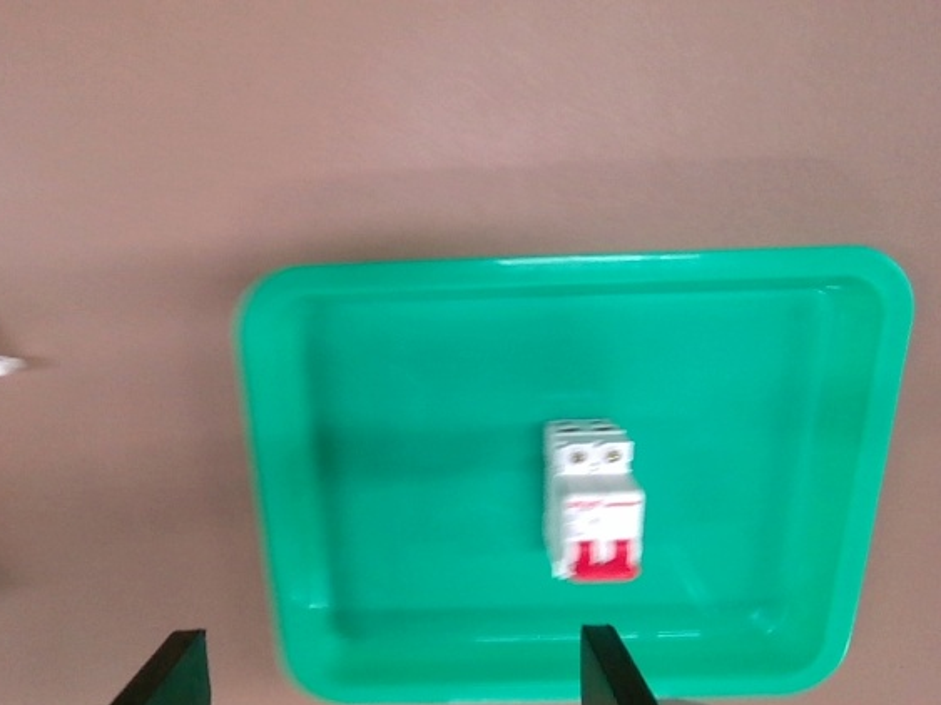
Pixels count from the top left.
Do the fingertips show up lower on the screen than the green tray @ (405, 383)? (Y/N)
Y

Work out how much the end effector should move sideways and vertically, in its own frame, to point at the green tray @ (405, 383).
0.5 centimetres to the left, 4.8 centimetres up

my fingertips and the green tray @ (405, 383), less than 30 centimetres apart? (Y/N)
Y

